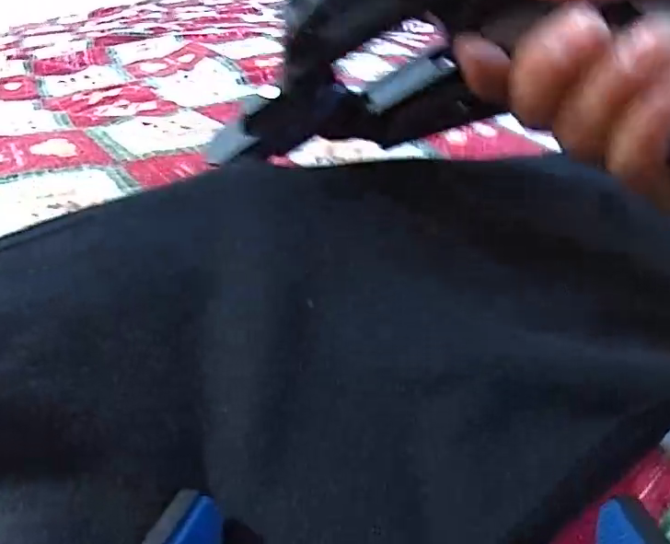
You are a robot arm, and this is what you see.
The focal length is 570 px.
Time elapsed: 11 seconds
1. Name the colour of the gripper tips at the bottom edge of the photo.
Blue and grey
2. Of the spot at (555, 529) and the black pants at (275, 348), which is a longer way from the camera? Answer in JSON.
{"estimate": "black pants at (275, 348)"}
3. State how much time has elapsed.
11 seconds
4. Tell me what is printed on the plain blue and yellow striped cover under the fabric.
The cover isn't striped blue and yellow; it has a patchwork of mostly red and white squares.
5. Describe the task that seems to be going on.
Someone seems to be handling or folding a piece of fabric on a covered surface using a hand-held gripper.
